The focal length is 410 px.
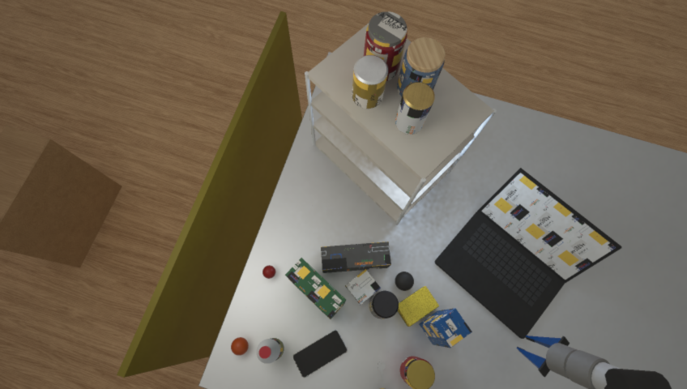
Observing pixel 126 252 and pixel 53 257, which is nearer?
pixel 53 257

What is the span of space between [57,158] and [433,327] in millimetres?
1517

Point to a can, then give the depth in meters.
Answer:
[369, 81], 0.864 meters

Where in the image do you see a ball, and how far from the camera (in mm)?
(239, 346), 1138 mm

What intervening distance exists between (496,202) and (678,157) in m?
0.708

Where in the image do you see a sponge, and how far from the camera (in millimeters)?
[416,306], 1193 millimeters

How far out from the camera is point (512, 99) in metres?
2.244

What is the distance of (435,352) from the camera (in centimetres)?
119.1

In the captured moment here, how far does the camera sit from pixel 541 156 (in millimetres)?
1390

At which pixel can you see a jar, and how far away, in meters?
(386, 40), 0.857 meters

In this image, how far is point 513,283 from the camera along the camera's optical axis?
1244 mm

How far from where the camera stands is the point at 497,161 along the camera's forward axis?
1.381m

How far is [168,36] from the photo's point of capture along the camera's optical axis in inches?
91.27

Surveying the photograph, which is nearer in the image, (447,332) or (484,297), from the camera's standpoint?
(447,332)

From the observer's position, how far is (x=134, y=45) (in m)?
2.295

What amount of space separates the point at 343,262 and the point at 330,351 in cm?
25.5

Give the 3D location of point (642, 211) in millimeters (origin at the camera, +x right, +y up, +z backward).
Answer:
(978, -54, -1339)

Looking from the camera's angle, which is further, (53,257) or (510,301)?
(53,257)

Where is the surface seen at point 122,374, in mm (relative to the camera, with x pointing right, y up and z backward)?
(-560, -455, -1036)

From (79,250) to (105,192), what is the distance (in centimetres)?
28.3

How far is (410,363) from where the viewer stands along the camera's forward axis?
109.0 cm
